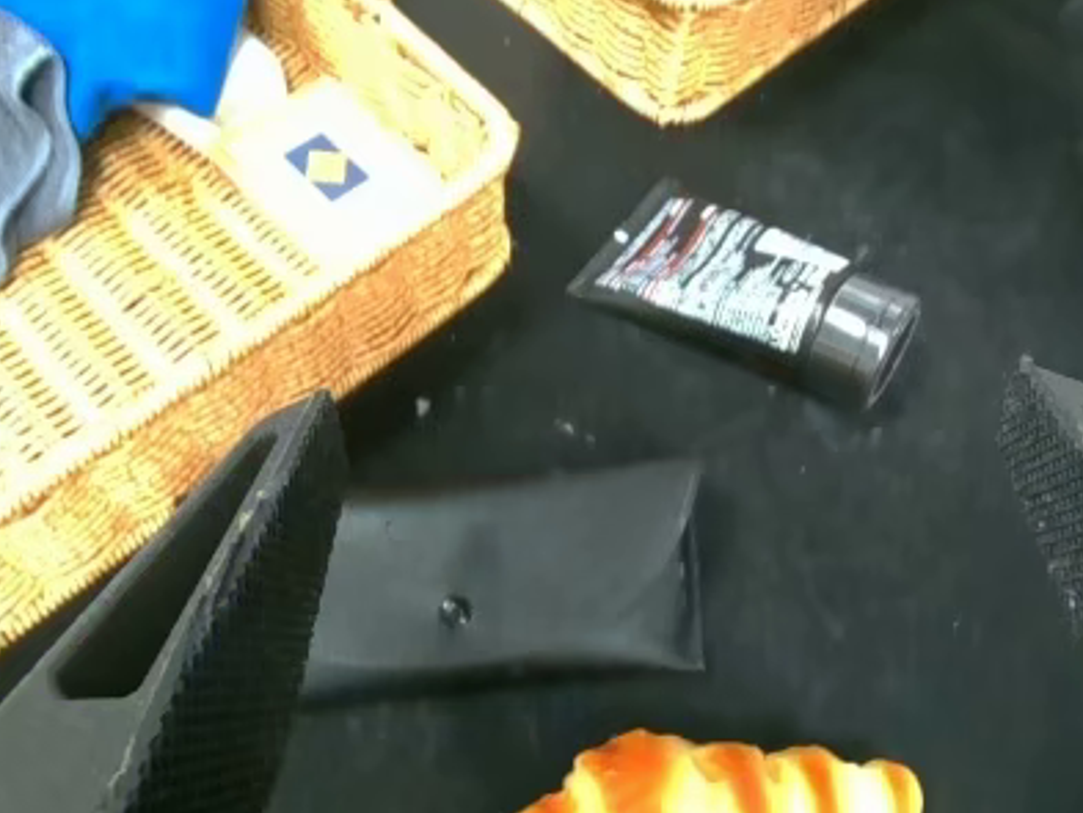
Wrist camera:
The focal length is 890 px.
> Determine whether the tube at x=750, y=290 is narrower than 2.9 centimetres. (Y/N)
N
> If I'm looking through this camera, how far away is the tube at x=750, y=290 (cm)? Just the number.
34
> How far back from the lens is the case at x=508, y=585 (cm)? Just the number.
28
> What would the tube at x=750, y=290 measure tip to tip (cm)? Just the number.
13
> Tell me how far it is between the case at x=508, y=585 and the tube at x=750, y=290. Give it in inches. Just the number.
6
